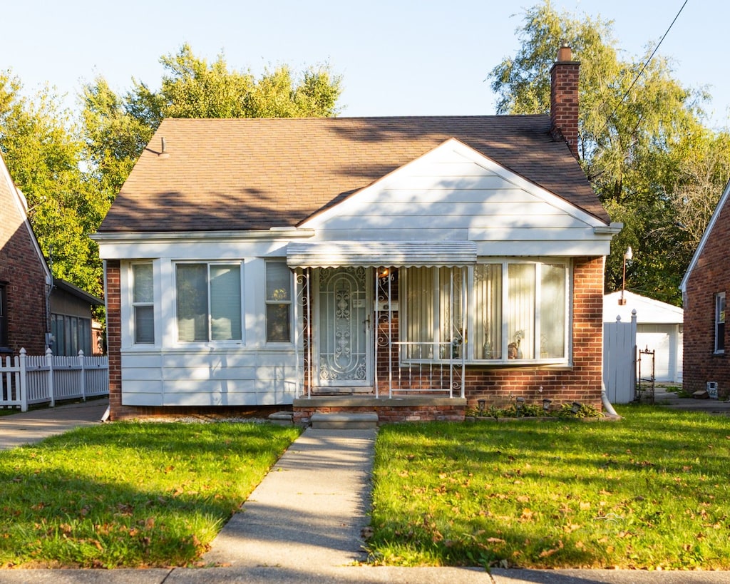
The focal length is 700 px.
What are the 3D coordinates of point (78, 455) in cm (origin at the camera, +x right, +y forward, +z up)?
(-327, 802, -186)

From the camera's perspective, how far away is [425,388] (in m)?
12.0

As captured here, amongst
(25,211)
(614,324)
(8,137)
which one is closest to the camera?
(614,324)

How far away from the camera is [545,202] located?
11.6 metres

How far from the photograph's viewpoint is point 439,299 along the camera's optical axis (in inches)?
475

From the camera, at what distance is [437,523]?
5.24m

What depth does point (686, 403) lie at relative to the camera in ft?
49.3

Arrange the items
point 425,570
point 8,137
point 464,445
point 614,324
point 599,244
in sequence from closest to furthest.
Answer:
point 425,570 < point 464,445 < point 599,244 < point 614,324 < point 8,137

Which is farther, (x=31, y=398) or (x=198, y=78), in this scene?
(x=198, y=78)

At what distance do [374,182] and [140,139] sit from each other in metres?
26.4

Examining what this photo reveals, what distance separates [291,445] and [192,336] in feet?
12.5

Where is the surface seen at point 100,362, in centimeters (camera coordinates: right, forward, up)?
(-731, 1939, -195)

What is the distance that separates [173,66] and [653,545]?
34.5m

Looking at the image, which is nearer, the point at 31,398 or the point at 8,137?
the point at 31,398

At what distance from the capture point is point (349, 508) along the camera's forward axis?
5.88 m

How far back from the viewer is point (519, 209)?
38.3 feet

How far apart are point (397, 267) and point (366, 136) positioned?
4468 millimetres

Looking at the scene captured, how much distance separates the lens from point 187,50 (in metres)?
34.5

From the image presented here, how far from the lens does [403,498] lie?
603cm

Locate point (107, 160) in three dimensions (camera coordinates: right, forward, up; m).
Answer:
(-12.15, 33.12, 6.22)

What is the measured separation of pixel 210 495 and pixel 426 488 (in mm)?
1915

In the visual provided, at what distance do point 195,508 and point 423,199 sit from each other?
7.46m

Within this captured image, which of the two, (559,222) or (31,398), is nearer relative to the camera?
(559,222)
